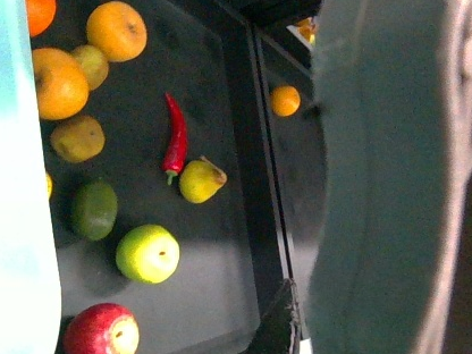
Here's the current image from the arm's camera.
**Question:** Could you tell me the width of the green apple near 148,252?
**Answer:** approximately 0.079 m

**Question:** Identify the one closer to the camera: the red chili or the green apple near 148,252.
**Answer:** the green apple

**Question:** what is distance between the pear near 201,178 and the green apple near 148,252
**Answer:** approximately 0.190 m

